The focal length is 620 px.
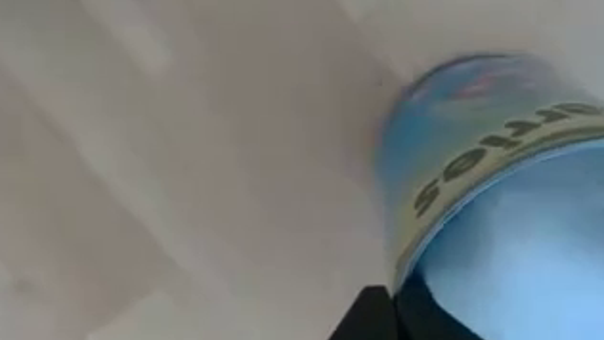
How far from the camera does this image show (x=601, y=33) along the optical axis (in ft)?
0.588

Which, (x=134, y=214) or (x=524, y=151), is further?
(x=134, y=214)

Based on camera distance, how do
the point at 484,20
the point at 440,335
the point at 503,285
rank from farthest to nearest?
the point at 484,20
the point at 503,285
the point at 440,335

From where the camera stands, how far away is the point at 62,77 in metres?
0.191

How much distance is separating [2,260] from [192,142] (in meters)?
0.080

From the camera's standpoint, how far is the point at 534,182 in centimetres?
12.3

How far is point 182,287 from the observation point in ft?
0.693

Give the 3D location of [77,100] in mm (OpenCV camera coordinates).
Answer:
(-69, -21, 193)

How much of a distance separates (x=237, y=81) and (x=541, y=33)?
0.298 ft

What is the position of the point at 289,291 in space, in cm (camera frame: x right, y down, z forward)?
(-0.4, 4.2, 21.0)

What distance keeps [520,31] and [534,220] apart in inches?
3.04

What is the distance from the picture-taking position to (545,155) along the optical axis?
0.097 metres

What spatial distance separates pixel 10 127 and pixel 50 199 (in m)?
0.026

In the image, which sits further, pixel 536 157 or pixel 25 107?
pixel 25 107

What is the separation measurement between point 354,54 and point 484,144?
0.083 metres

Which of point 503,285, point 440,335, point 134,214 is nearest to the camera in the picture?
point 440,335

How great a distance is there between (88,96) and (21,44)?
24 mm

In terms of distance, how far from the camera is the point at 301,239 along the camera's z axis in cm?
20.4

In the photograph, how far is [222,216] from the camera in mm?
202

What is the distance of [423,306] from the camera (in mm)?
93

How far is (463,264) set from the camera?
12.5 centimetres

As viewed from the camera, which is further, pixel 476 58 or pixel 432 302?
pixel 476 58

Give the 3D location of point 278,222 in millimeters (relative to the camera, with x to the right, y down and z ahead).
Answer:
(-8, 18, 202)
